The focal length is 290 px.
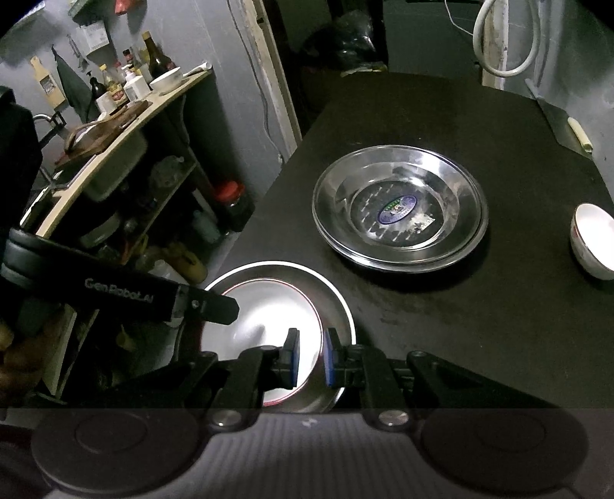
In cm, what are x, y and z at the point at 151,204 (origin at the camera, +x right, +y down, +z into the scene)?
(-66.5, -25.8, 100.8)

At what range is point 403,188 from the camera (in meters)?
0.29

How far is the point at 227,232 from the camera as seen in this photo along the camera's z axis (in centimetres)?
139.8

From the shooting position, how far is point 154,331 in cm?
113.5

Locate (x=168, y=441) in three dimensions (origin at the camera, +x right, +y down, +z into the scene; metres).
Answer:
(-0.029, 0.034, 0.043)

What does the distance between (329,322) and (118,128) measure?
873 millimetres

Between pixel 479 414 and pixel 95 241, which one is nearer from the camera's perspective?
pixel 479 414

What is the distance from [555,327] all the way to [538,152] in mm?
282

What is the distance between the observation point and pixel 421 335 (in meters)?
0.21

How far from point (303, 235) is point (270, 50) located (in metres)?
0.86

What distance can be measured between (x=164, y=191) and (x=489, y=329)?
47.92 inches

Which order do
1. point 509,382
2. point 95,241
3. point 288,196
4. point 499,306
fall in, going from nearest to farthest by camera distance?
point 509,382 → point 499,306 → point 288,196 → point 95,241

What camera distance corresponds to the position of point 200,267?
4.048ft

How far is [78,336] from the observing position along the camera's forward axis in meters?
0.76

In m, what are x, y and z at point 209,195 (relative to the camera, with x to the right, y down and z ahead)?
(-0.509, -0.346, 1.292)

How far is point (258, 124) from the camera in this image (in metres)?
1.03

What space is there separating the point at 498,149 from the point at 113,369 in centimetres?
151.5

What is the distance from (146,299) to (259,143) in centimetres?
115.2

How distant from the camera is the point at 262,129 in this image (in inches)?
41.21

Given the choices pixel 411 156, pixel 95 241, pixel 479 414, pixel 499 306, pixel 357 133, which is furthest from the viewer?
pixel 95 241

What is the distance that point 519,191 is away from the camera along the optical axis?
27.2 centimetres

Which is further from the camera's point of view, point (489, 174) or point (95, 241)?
point (95, 241)

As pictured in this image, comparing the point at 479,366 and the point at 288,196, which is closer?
the point at 479,366
